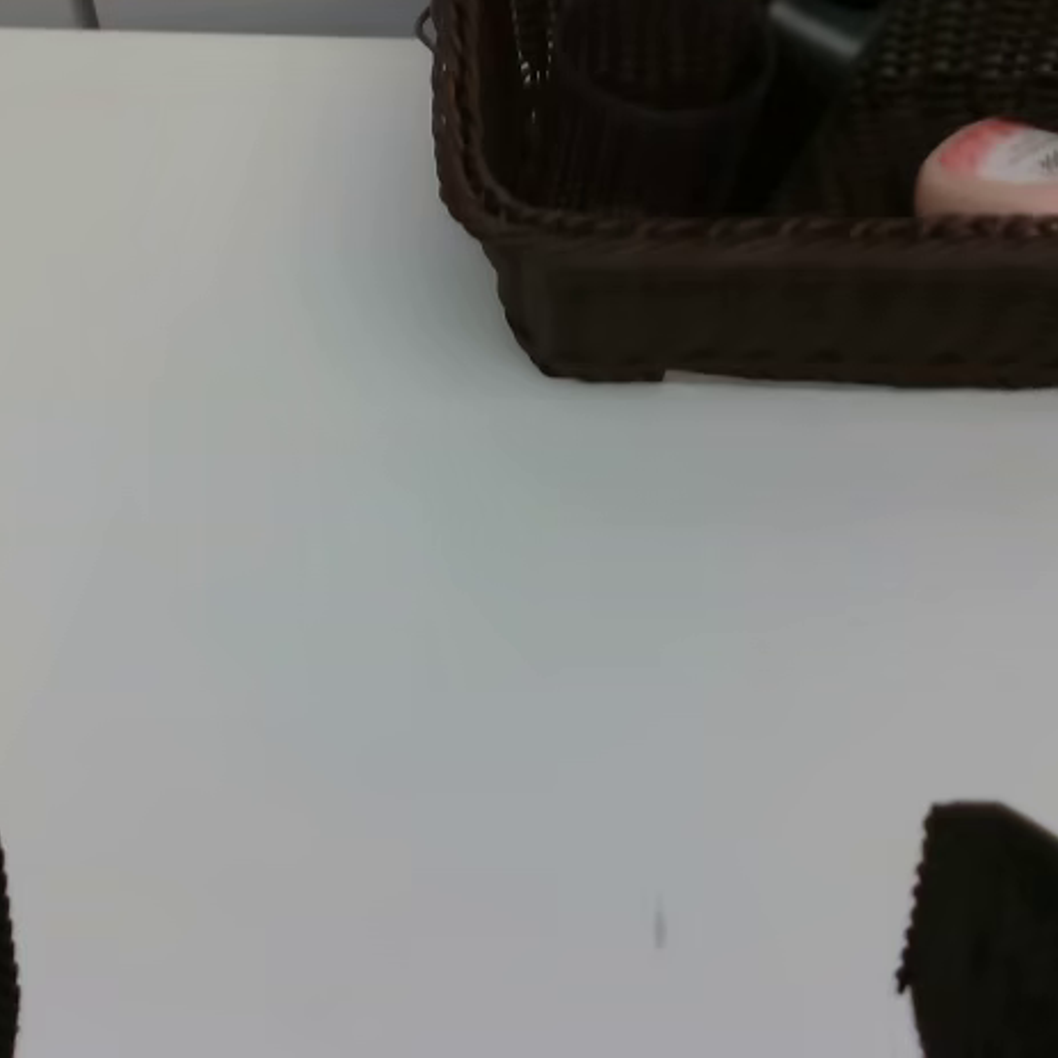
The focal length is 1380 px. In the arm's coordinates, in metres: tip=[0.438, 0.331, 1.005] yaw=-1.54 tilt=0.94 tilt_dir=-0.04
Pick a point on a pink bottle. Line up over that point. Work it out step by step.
Pink bottle: at (992, 167)
Spot straight below the gripper: below the picture
Error right in the picture ~ 0.217 m
Error up in the picture ~ 0.311 m
Picture right, in the arm's axes = (cos(yaw), sin(yaw)) = (cos(-1.54), sin(-1.54)) = (0.031, -1.000)
Picture up, in the arm's axes = (-sin(yaw), cos(yaw)) = (1.000, 0.031)
Move = error right * picture right + error up * picture up = 0.217 * (0.031, -1.000) + 0.311 * (1.000, 0.031) = (0.318, -0.207) m
Goal = tip + move = (0.438, 0.331) + (0.318, -0.207) = (0.756, 0.124) m
Length of the move = sqrt(0.318**2 + (-0.207)**2) = 0.379 m
Lined up to begin with (within 0.02 m)? 0.379 >= 0.02, so no
